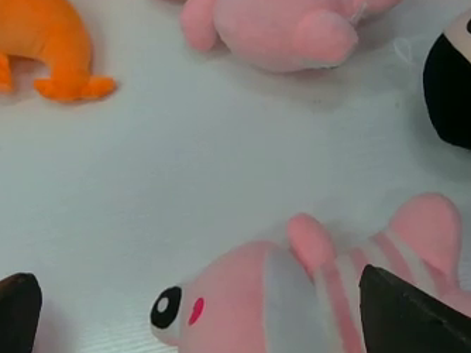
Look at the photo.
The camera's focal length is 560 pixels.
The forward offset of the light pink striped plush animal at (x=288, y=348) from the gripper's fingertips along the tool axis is 0.049 metres.
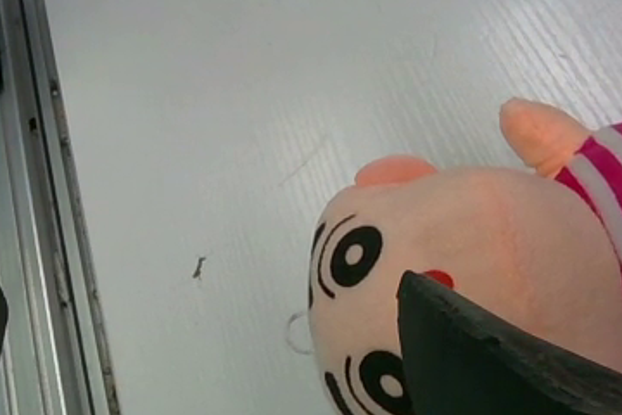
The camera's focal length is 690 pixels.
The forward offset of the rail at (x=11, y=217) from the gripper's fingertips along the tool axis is 0.212 metres.
